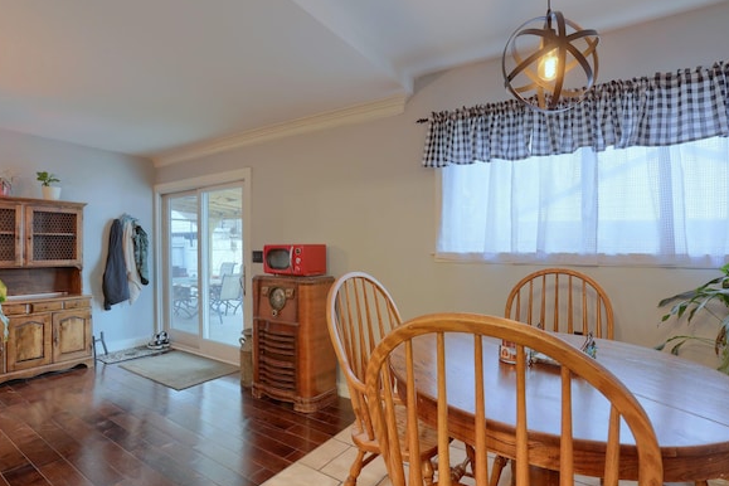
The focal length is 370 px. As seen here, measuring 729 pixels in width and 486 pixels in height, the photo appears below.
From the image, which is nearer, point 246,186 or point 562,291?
point 562,291

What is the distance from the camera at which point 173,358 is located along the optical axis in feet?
13.1

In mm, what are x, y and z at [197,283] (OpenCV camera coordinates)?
(-1958, 478, 4319)

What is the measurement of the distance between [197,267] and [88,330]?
46.2 inches

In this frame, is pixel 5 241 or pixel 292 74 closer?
pixel 292 74

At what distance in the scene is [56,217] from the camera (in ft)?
12.1

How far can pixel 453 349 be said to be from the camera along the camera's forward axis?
146 centimetres

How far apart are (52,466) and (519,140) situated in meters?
3.22

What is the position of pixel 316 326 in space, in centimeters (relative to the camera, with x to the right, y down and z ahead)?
(-36, 63, 280)

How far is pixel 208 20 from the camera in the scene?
186 centimetres

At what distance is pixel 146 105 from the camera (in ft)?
9.63

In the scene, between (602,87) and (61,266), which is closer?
(602,87)

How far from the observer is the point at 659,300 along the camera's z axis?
77.3 inches

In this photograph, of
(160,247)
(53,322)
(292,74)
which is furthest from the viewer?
(160,247)

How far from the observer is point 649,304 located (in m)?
1.99

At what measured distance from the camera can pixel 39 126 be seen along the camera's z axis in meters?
3.42

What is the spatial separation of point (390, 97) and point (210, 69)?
1.26m

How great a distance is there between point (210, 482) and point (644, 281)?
252 cm

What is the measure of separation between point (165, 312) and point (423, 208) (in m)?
3.68

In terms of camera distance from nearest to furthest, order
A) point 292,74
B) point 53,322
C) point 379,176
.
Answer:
point 292,74, point 379,176, point 53,322

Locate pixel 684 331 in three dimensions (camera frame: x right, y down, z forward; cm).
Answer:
(168, 46, 194)

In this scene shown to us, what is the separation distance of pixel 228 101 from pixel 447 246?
6.59 feet

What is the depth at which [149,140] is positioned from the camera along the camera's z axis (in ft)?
12.7
